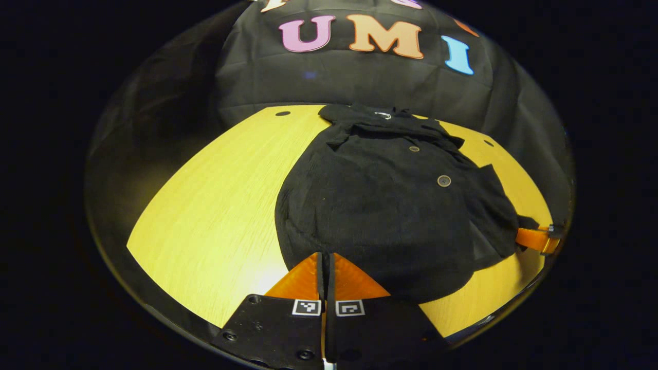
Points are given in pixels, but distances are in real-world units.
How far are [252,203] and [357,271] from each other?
0.532 feet

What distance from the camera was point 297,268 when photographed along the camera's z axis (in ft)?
0.346

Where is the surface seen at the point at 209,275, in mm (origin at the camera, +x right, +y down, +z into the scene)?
(-129, 109, 114)

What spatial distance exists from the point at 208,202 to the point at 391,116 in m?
0.484

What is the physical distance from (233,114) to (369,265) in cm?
104.3

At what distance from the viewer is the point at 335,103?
702 millimetres

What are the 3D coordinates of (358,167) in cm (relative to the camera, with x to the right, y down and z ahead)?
(4.5, -3.3, 23.9)

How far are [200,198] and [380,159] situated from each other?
0.998ft

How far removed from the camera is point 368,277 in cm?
9.4

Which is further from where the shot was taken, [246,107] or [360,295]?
[246,107]

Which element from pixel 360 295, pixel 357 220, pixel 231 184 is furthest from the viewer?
pixel 231 184

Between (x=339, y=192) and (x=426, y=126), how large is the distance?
0.321 metres

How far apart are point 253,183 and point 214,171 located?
0.109 m

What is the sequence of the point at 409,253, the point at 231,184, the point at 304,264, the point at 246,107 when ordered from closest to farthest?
the point at 304,264, the point at 409,253, the point at 231,184, the point at 246,107

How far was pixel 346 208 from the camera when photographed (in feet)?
0.597

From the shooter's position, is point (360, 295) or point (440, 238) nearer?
point (360, 295)

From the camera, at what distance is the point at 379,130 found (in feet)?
1.021

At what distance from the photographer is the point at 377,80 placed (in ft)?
1.893

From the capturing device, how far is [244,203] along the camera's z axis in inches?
7.78

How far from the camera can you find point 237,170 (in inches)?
9.97

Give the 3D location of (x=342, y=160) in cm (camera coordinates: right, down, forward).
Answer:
(2.1, -4.7, 24.8)

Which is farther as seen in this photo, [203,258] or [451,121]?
[451,121]

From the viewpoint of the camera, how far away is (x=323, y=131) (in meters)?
0.319
